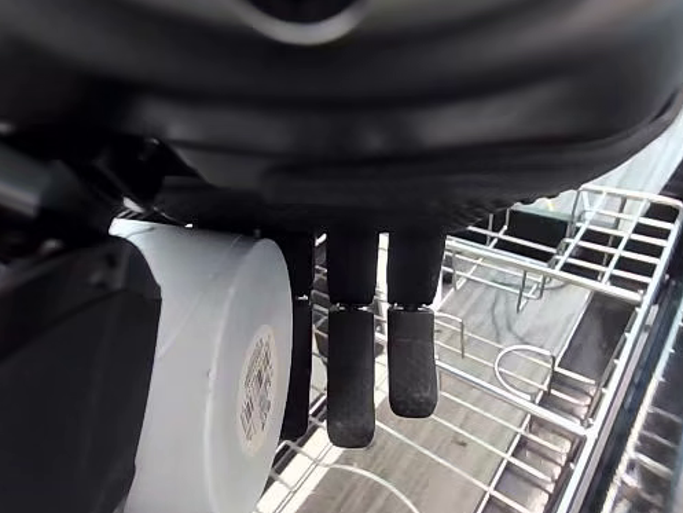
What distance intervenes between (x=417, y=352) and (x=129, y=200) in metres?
0.110

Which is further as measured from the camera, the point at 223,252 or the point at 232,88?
the point at 223,252

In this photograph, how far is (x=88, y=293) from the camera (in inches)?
2.21

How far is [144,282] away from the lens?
68 mm

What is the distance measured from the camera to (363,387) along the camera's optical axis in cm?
14.5

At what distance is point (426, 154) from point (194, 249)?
0.053 metres

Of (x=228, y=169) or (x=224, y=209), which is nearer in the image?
(x=228, y=169)

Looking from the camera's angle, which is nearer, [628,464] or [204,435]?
[204,435]

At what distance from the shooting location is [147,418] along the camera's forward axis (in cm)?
7.3

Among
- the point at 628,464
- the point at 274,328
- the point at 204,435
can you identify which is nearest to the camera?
the point at 204,435

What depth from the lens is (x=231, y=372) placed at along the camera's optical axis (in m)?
0.081

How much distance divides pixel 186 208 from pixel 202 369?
1.33 inches

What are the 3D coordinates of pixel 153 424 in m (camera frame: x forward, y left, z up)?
(0.073, 0.034, -0.030)

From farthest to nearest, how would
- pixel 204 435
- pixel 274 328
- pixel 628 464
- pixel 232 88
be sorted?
pixel 628 464 > pixel 274 328 > pixel 204 435 > pixel 232 88

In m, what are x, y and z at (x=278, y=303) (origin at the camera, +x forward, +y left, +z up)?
(0.107, 0.016, -0.012)

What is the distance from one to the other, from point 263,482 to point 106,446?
5.1 centimetres

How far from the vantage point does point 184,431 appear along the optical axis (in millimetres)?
73

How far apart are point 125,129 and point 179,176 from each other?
0.067 feet

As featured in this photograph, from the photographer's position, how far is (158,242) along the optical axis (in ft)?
0.291

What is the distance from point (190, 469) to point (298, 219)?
0.057 m

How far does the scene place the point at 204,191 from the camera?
80 millimetres

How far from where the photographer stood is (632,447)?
0.171m

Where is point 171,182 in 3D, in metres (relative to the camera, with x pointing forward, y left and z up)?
(0.076, 0.031, 0.013)
